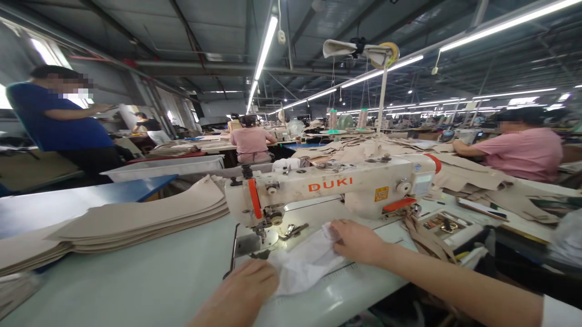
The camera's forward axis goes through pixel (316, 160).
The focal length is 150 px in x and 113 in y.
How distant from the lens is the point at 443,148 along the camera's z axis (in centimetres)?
130.0

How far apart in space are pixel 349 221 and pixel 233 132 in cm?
171.9

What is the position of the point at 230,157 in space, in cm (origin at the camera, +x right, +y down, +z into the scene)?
(-117.9, -6.3, 200.6)

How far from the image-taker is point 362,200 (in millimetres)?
407

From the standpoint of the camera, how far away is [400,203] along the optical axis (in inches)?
16.04

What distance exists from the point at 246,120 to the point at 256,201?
1.572 metres

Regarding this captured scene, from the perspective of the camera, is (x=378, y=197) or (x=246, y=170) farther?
(x=378, y=197)

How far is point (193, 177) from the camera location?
3.398 ft

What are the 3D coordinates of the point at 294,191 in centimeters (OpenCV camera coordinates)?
(-4.4, 8.1, 29.5)

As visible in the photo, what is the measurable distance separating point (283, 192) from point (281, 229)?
19.5 centimetres

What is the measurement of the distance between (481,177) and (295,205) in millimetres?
817

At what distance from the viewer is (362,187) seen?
0.361m

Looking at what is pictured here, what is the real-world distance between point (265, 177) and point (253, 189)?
0.063 metres

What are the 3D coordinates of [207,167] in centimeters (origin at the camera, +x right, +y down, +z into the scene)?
(-87.2, 7.0, 117.1)

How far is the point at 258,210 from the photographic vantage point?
0.250 m

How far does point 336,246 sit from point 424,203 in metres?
0.377

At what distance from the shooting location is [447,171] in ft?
2.307

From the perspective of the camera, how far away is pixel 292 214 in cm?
44.8

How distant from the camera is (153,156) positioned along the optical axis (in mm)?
1557
